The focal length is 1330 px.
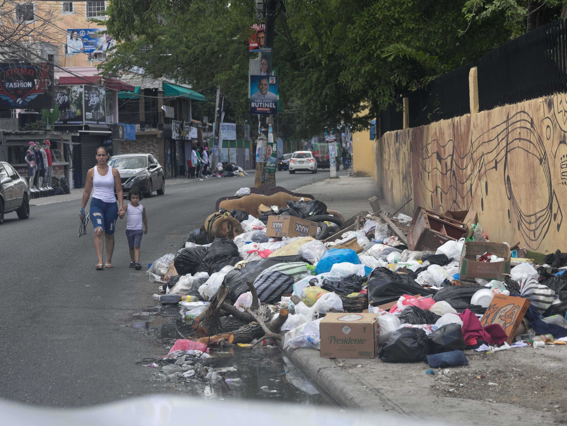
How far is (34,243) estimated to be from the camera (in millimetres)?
25627

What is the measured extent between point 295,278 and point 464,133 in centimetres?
724

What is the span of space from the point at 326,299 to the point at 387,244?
726 cm

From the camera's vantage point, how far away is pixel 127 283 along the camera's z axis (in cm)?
1776

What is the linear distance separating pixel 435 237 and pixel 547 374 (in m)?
8.64

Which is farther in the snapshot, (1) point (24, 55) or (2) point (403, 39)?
(1) point (24, 55)

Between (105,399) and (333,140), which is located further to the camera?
(333,140)

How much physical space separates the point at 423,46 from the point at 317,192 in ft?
75.0

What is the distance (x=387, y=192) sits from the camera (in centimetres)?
4028

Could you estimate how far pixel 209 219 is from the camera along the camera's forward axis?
923 inches

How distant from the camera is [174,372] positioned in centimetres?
1009

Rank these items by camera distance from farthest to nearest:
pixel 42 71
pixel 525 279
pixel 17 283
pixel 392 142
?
pixel 42 71
pixel 392 142
pixel 17 283
pixel 525 279

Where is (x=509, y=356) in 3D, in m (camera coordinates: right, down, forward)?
(1.72, 1.09, 10.11)

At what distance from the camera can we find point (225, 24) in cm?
4348

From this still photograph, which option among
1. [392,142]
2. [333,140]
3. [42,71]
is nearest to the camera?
[392,142]

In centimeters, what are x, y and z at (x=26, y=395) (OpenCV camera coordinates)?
(-172, 122, 888)

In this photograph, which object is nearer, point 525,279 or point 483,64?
point 525,279

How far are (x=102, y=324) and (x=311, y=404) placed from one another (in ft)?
16.5

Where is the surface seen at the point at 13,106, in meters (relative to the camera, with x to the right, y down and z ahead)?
(-10.52, -4.13, 51.72)

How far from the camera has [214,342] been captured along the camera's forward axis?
38.9ft

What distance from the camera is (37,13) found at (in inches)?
3051

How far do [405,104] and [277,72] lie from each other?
9.22 meters

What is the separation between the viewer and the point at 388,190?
3966 centimetres
